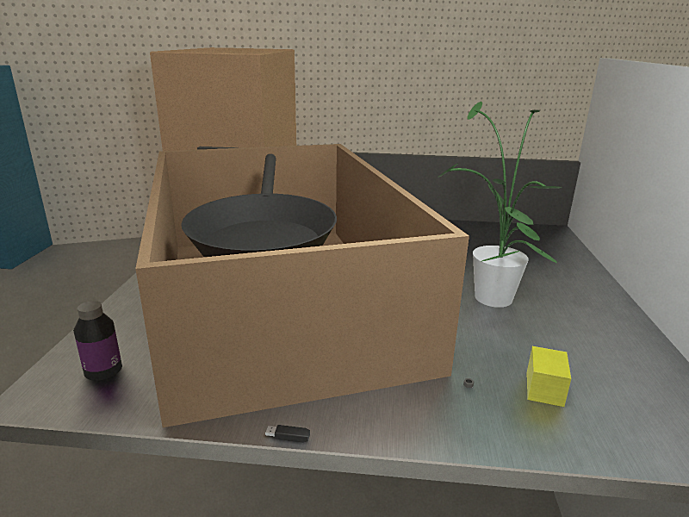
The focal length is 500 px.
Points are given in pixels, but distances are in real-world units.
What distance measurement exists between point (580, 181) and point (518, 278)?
0.512 meters

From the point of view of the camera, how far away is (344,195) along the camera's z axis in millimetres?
1133

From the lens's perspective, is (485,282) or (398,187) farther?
(485,282)

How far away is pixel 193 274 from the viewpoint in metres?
0.556

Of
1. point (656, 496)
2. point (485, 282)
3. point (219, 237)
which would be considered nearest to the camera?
point (656, 496)

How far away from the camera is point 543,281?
1021 mm

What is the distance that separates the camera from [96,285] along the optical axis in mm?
2335

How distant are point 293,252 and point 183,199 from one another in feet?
2.002

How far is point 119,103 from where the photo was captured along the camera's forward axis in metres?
2.589

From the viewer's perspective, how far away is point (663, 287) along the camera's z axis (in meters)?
0.855

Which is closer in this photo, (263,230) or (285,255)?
(285,255)

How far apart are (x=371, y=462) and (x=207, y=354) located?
0.233 metres

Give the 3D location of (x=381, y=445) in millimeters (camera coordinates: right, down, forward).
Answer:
(44, 226, 604)

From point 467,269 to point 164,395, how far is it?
2.231 feet

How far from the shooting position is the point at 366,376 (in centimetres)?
68.5

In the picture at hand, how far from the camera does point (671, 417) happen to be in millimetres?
659

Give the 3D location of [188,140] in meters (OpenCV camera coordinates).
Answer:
(-0.630, -0.474, 2.015)
